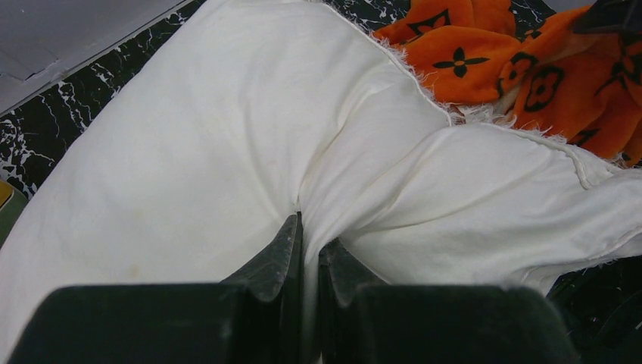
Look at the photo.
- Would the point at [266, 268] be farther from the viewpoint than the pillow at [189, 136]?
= Nope.
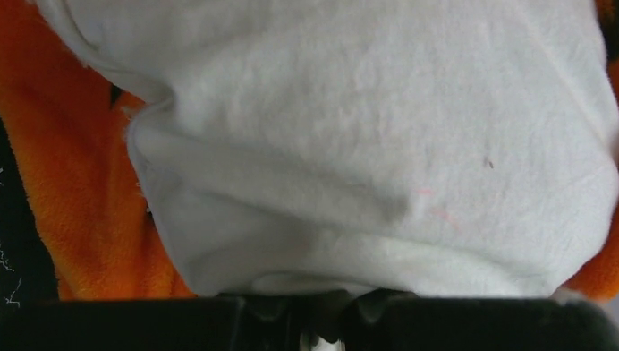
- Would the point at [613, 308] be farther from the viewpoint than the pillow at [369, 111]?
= Yep.
